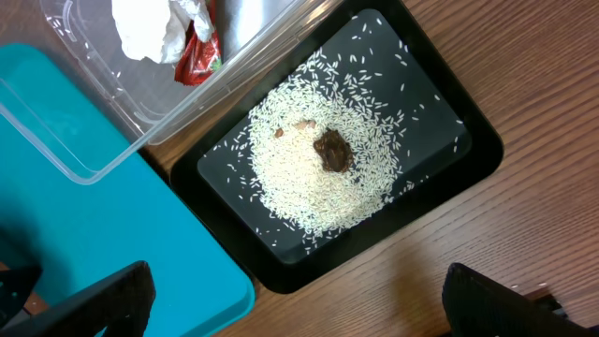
Query: Tell me how far it is between the surface at (325, 172) and the surface at (490, 248). Answer in mm.
Result: 195 millimetres or so.
Query: How far off is the surface at (167, 275) from whoever took this picture in mm?
Result: It's about 409 millimetres away.
Query: If I drew a straight line from the surface at (365, 35) to the surface at (167, 275), how long would it be in mm?
Result: Just about 381 millimetres.
Query: Would you say the surface at (365, 35) or the surface at (225, 219) is farther from the camera?
Result: The surface at (225, 219) lies farther out.
Query: Give me the depth of the surface at (307, 234). Answer in mm.
Result: 351 millimetres.
Query: How far off is the surface at (490, 248) from whoever took this picture in mm?
Result: It's about 321 millimetres away.
Query: Give the depth of the surface at (325, 172) relative to the camera. Answer in mm.
Result: Around 317 millimetres.
